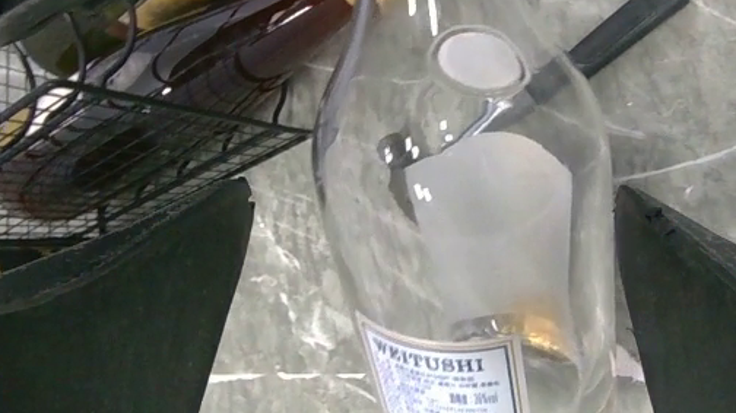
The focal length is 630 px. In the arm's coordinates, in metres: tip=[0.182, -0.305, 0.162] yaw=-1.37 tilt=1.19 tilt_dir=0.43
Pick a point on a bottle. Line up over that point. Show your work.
Bottle: at (211, 63)
Spot straight below the gripper: (611, 237)
Offset right in the picture ≈ -0.186 m
Offset up in the picture ≈ 0.090 m
Picture right, in the arm's axes = (cos(yaw), sin(yaw)) = (cos(-1.37), sin(-1.37)) = (0.199, -0.980)
Picture up, in the arm's axes = (-sin(yaw), cos(yaw)) = (0.980, 0.199)
Move = offset right · picture right + offset up · picture up = -0.186 · (0.199, -0.980) + 0.090 · (0.980, 0.199) = (0.051, 0.200) m
Target = tip + move = (0.182, -0.305) + (0.051, 0.200) = (0.233, -0.105) m
Length of the move = √(0.051² + 0.200²) = 0.206 m
Lined up to begin with (within 0.02 m)? 0.206 ≥ 0.02, so no
